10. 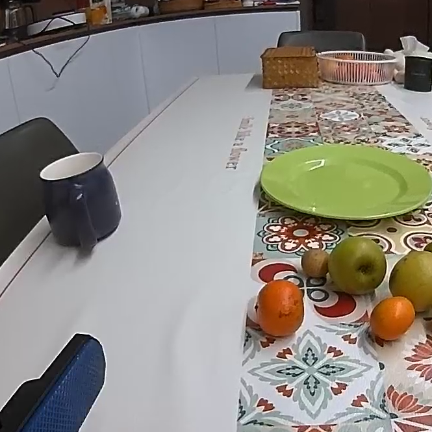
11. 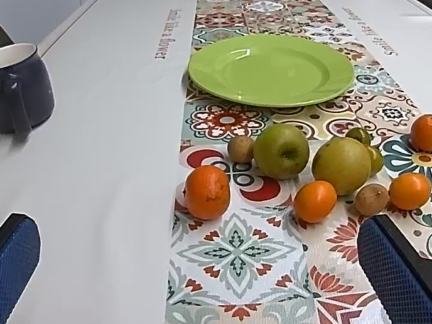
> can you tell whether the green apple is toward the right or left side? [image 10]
right
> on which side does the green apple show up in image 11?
right
